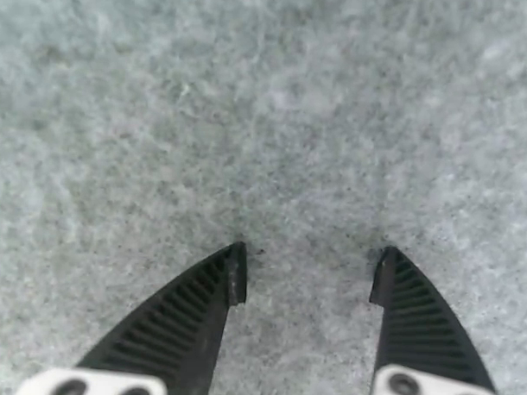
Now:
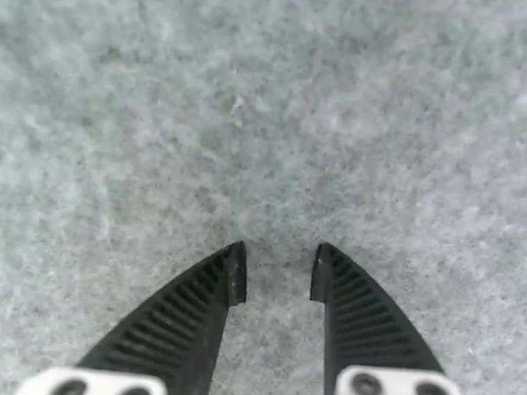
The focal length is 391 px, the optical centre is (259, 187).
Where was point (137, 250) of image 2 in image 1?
[108, 249]
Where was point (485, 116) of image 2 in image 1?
[449, 76]
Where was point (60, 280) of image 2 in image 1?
[36, 286]
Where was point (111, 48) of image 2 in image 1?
[50, 48]
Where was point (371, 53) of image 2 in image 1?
[318, 22]
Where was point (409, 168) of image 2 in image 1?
[373, 140]
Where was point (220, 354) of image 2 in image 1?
hidden
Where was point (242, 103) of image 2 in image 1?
[189, 89]
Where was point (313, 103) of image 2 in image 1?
[263, 83]
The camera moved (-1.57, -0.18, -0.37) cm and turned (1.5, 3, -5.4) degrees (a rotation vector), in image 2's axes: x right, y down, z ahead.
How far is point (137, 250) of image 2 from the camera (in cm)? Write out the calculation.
Same point in image 1: (108, 249)
Lens distortion: small
With the camera's turn undone = (108, 249) rotated by (-1.5, -3, 5.4) degrees = (77, 245)
Parallax in x = 77 - 137 = -60 px
Pixels from centre = 77 - 259 = -182 px
Depth = (focal length * move right - pixels from centre * move ahead) / parallax = (391 * (-1.57) - (-182) * (-0.37)) / (-60) = (-613.87 - 67.34) / (-60) = -681.21 / (-60) = 11.4 cm
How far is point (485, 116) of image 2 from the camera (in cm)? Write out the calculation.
Same point in image 1: (449, 76)
Lens distortion: small
With the camera's turn undone = (449, 76) rotated by (-1.5, -3, 5.4) degrees = (432, 106)
Parallax in x = 432 - 485 = -53 px
Pixels from centre = 432 - 259 = 173 px
Depth = (focal length * move right - pixels from centre * move ahead) / parallax = (391 * (-1.57) - 173 * (-0.37)) / (-53) = (-613.87 - (-64.01)) / (-53) = -549.86 / (-53) = 10.4 cm
